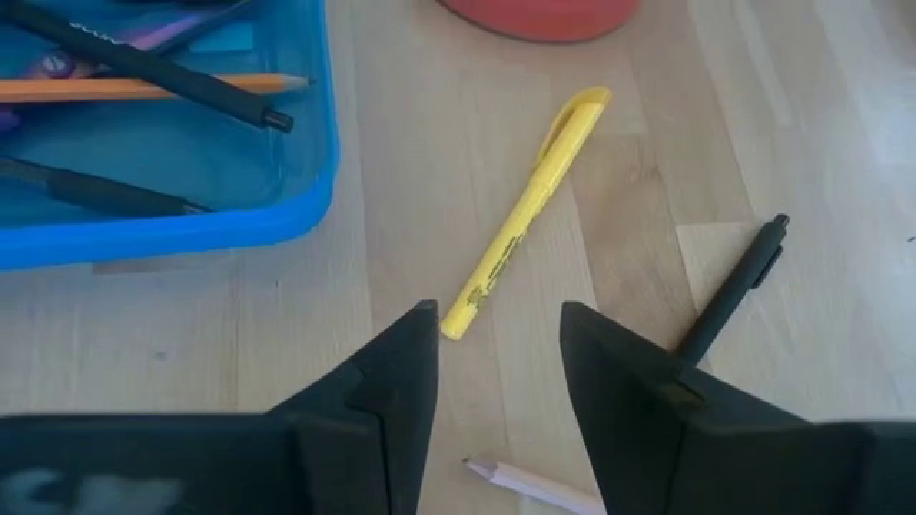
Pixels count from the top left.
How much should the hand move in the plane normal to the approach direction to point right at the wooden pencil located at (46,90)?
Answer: 15.2 cm left; 5.4 cm up.
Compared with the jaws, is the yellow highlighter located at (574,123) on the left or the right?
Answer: Right.
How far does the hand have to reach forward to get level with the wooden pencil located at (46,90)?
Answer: 7.3 cm.
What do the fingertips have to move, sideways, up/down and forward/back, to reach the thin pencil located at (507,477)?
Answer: 0.7 cm right; 7.3 cm down; 2.9 cm forward.
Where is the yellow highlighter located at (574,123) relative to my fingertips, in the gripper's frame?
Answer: 4.2 cm right; 3.9 cm up; 12.2 cm forward.
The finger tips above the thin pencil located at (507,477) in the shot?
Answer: Yes.
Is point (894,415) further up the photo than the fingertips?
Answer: No.
